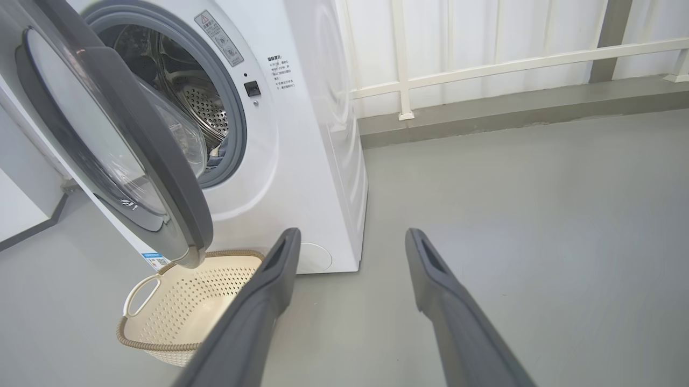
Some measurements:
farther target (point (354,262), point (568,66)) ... point (568,66)
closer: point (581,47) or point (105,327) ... point (105,327)
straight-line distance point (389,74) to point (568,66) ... 72 cm
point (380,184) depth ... 92 cm
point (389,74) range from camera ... 104 cm
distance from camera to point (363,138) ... 105 cm
